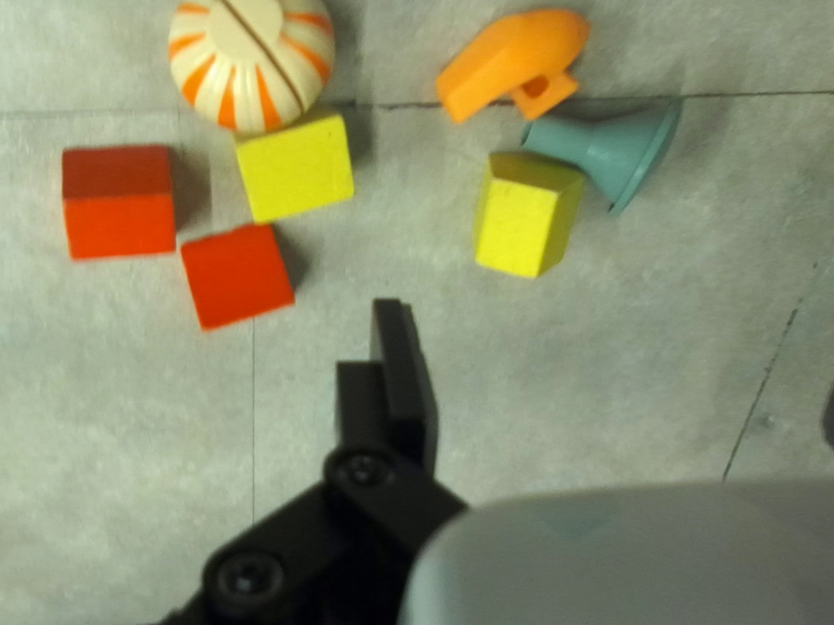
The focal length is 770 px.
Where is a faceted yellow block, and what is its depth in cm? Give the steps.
Position in the image: (525, 214)
Opposite edges: (509, 273), (540, 156)
Span in the image = √((540 − 509)² + (273 − 156)²) = 121 px
Actual span ≈ 5.1 cm
Depth = focal length × actual span / span in the image = 770 × 5.1 / 121 = 32.5 cm
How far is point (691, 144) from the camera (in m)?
0.355
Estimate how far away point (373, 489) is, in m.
0.102
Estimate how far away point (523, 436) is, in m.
0.437
